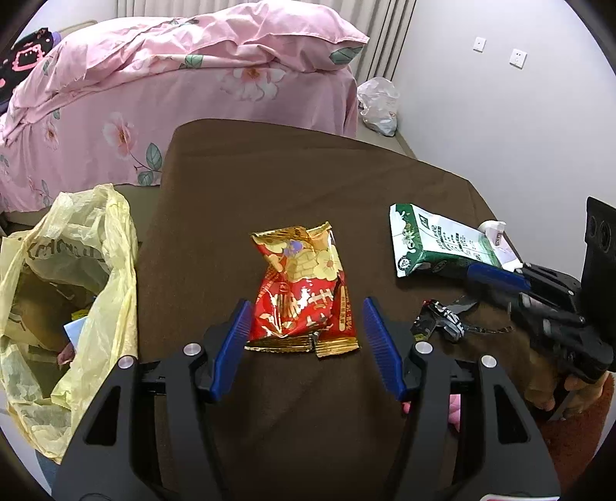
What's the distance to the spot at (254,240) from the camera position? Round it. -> 0.14 m
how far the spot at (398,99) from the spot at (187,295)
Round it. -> 1.90 m
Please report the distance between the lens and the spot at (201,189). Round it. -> 0.19 m
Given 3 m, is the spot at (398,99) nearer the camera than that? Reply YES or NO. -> YES
